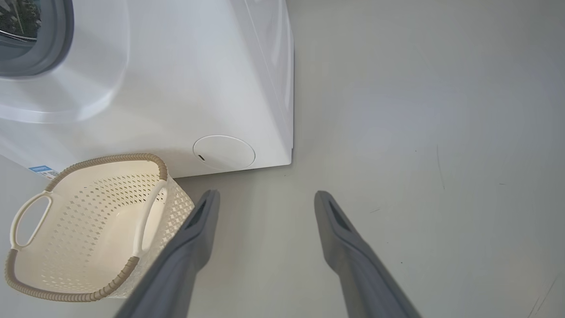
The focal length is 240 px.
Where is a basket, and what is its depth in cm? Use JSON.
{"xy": [119, 207], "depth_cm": 53.7}
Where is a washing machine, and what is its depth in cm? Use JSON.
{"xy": [102, 68], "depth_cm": 30.0}
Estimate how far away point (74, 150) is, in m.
0.438
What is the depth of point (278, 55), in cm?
40.1
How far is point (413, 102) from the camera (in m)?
0.443
